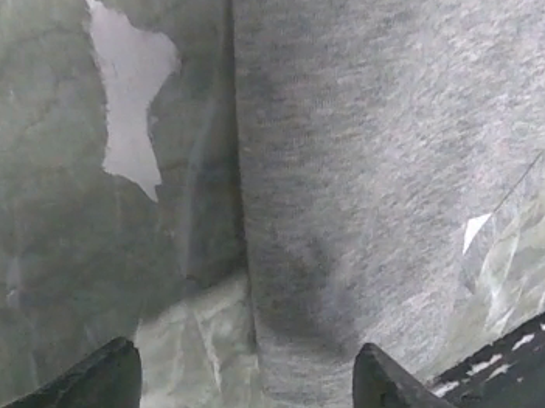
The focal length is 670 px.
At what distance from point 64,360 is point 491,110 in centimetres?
12.5

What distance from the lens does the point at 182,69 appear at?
0.437 feet

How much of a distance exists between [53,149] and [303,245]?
6.6 cm

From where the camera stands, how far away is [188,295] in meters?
0.155

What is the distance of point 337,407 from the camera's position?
19.9 centimetres

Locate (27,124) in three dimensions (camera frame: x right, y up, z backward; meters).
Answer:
(-0.044, 0.014, -0.122)

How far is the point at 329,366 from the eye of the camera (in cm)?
18.8

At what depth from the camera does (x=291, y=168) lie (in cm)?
15.5

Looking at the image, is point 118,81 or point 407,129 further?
point 407,129

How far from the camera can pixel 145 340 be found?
15.4 centimetres

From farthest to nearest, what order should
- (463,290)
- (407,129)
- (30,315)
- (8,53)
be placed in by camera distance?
1. (463,290)
2. (407,129)
3. (30,315)
4. (8,53)

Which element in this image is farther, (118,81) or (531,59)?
(531,59)

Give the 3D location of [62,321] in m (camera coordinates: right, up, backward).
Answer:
(-0.045, -0.025, -0.141)

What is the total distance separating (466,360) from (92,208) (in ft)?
0.477

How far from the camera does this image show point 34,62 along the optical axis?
119 mm

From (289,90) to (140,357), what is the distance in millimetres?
70

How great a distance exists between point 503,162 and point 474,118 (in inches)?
0.81

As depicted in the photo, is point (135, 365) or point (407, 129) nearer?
point (135, 365)

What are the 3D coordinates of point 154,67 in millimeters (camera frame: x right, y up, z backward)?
(-22, 26, -130)

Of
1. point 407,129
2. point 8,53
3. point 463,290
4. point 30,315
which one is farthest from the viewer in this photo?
point 463,290

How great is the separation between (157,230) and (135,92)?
30 mm

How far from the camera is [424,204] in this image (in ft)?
0.598

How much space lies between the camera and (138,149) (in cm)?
13.5
